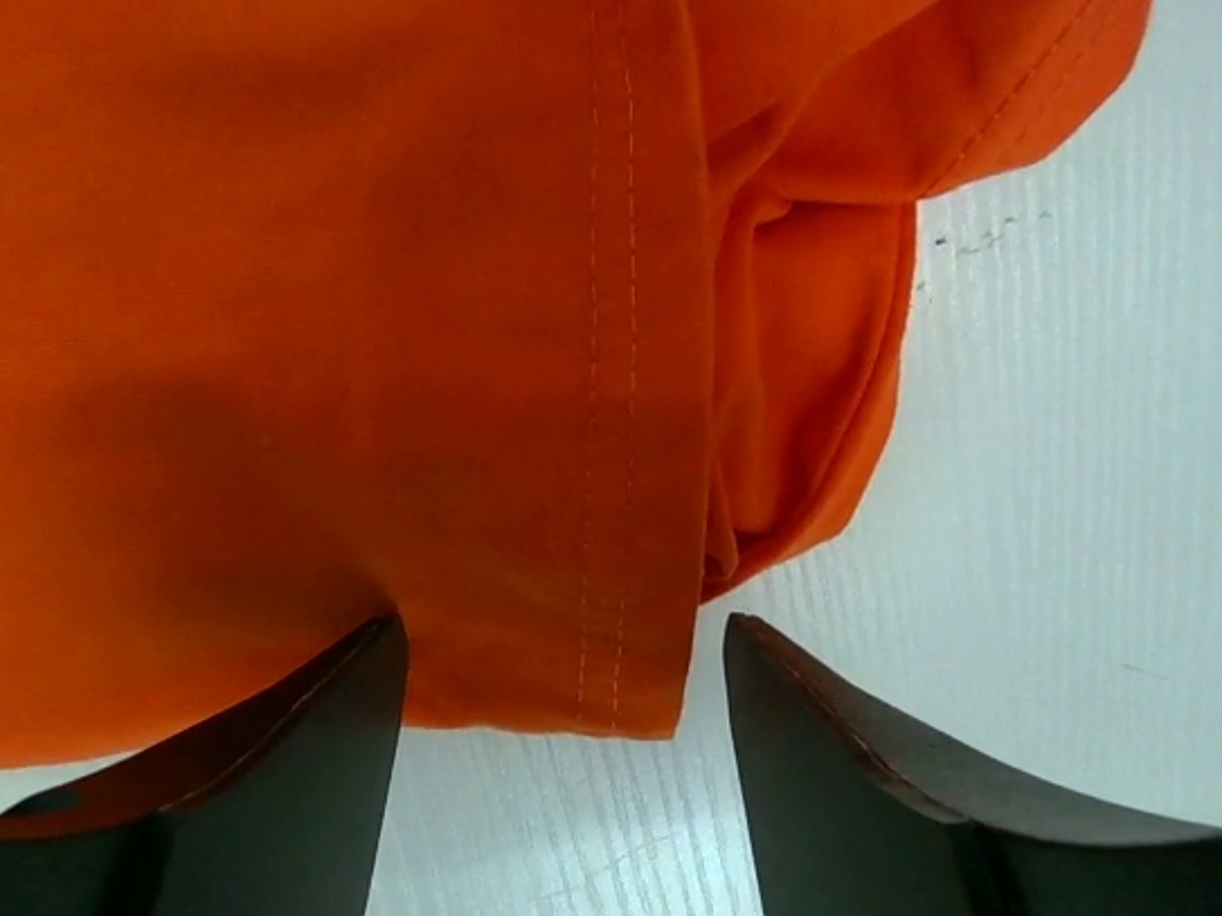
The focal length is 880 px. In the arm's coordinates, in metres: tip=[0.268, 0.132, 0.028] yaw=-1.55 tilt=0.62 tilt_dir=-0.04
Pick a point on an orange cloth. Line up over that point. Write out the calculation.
Orange cloth: at (284, 311)
Spot straight below the gripper: (561, 639)
Gap right in the picture ~ -0.040 m
Gap up in the picture ~ 0.054 m
Picture right, in the arm's axes = (cos(yaw), sin(yaw)) = (cos(-1.55), sin(-1.55)) = (0.021, -1.000)
Picture up, in the arm's axes = (-sin(yaw), cos(yaw)) = (1.000, 0.021)
Move = gap right * picture right + gap up * picture up = -0.040 * (0.021, -1.000) + 0.054 * (1.000, 0.021) = (0.053, 0.041) m
Goal = tip + move = (0.268, 0.132) + (0.053, 0.041) = (0.321, 0.173) m
Distance to move = sqrt(0.053**2 + 0.041**2) = 0.067 m
Already lined up (within 0.02 m)? 0.067 >= 0.02, so no
